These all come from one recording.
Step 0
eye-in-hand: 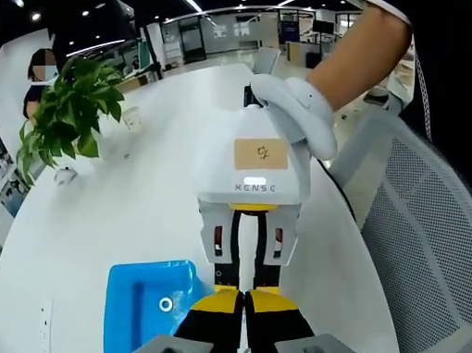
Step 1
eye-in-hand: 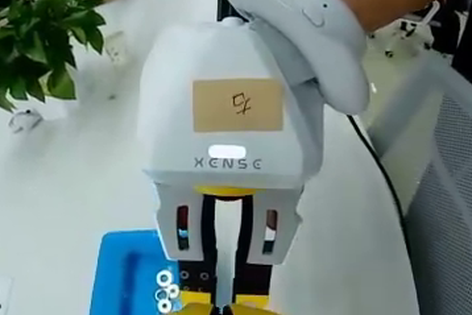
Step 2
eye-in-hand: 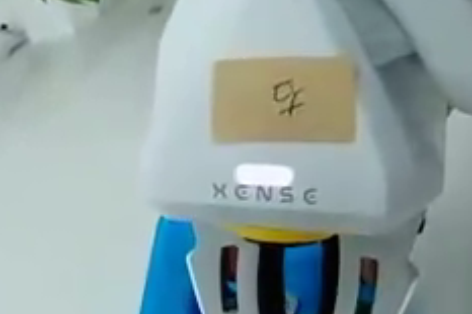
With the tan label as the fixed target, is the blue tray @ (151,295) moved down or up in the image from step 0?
up

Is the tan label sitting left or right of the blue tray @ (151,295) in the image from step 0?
right

